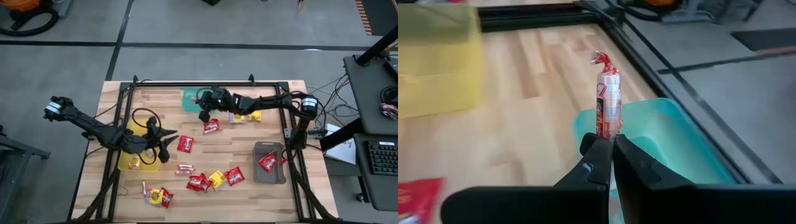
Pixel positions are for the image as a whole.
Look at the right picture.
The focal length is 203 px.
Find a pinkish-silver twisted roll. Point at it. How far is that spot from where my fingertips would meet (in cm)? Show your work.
Where the fingertips would meet: pixel (615, 145), depth ≈ 10.9 cm
Pinkish-silver twisted roll: pixel (608, 100), depth ≈ 10.4 cm
Forward = object depth − fingertip depth = 10.4 − 10.9 = -0.5 cm
Right of the fingertips ≈ -0.4 cm
Down from the fingertips ≈ -2.4 cm
Total distance = √(forward² + right² + down²) = √((-0.5)² + (-0.4)² + (-2.4)²) = 2.5 cm
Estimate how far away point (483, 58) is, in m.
0.355
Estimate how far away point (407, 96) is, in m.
0.236
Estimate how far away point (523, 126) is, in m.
0.271
